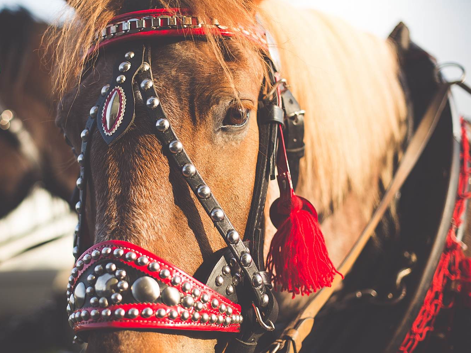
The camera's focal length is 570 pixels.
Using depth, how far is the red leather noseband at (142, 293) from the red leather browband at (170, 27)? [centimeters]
34.0 cm.
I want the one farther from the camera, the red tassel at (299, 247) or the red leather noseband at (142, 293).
The red tassel.
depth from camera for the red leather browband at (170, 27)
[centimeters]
74.5 cm.
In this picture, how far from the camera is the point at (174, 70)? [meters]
0.730 m.
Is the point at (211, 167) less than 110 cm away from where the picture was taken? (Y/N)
Y.
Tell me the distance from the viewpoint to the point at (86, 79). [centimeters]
80.5 cm.
